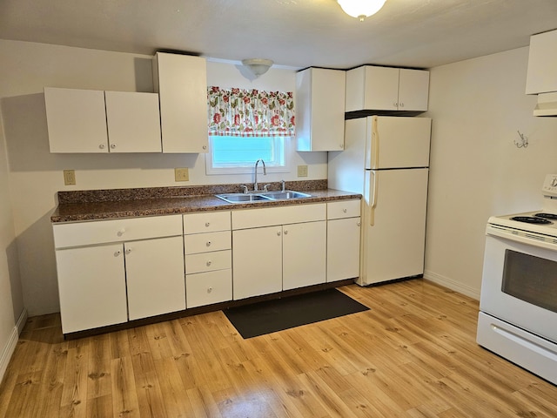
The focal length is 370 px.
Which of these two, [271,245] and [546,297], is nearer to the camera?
[546,297]

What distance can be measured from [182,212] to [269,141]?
133cm

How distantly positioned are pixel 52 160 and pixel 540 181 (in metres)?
3.62

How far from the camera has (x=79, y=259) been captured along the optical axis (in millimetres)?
2449

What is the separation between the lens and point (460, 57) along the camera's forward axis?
10.1 feet

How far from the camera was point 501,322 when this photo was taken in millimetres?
2303

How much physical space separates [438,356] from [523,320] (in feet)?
1.78

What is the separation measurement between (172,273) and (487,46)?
2873 mm

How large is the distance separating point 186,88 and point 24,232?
5.38ft

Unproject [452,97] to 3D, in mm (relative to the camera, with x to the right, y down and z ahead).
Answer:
(1556, -989, 3295)

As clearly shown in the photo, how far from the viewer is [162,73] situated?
276cm

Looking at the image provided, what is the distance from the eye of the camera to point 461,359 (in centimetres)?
233

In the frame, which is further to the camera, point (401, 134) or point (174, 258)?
point (401, 134)

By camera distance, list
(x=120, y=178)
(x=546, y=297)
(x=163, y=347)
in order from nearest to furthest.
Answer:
(x=546, y=297), (x=163, y=347), (x=120, y=178)

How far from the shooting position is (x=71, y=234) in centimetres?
240

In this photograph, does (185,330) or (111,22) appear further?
(185,330)

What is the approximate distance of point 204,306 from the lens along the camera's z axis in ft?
9.63

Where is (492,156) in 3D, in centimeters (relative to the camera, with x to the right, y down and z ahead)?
(174, -43, 302)

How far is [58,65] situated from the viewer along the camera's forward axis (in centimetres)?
274

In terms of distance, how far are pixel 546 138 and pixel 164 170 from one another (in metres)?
2.93

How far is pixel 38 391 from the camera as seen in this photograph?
2029 millimetres

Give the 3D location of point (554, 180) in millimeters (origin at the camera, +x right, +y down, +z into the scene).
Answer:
(1881, -193, 2516)

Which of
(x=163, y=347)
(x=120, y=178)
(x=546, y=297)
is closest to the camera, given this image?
(x=546, y=297)
